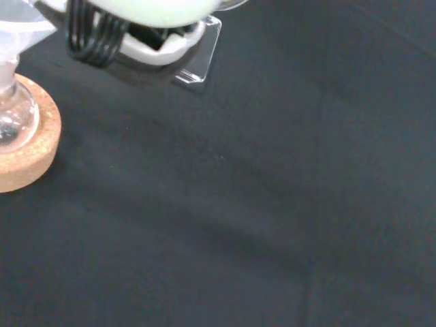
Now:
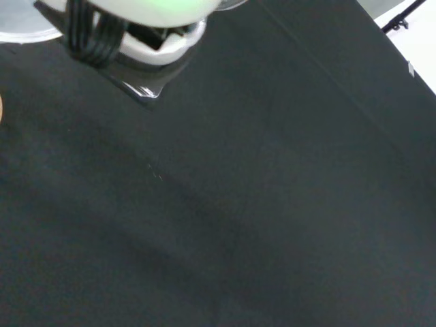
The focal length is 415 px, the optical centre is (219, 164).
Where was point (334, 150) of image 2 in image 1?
[404, 99]
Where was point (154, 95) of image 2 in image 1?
[201, 79]
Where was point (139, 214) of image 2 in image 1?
[209, 196]
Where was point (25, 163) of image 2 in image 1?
[92, 166]
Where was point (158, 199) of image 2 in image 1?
[224, 179]
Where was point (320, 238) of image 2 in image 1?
[407, 194]
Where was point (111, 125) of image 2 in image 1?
[165, 116]
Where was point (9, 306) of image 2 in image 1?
[101, 299]
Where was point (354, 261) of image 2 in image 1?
out of view
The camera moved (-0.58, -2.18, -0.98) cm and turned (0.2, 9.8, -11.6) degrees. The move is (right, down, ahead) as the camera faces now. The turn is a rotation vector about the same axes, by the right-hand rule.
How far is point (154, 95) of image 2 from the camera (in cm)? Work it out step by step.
In image 1: (201, 79)
Lens distortion: small
Corrected for the turn = (201, 79) rotated by (-0.2, -9.8, 11.6) degrees = (147, 70)
Disparity in y = 70 - 95 = -25 px
Pixels from centre = 70 - 164 = -94 px
Depth = (focal length * move down - pixels from centre * move ahead) / disparity = (415 * (-2.18) - (-94) * (-0.98)) / (-25) = (-904.7 - 92.12) / (-25) = -996.82 / (-25) = 39.9 cm
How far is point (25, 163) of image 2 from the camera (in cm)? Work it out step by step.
In image 1: (92, 166)
Lens distortion: small
Corrected for the turn = (92, 166) rotated by (-0.2, -9.8, 11.6) degrees = (12, 133)
Disparity in y = 133 - 163 = -30 px
Pixels from centre = 133 - 164 = -31 px
Depth = (focal length * move down - pixels from centre * move ahead) / disparity = (415 * (-2.18) - (-31) * (-0.98)) / (-30) = (-904.7 - 30.38) / (-30) = -935.08 / (-30) = 31.2 cm
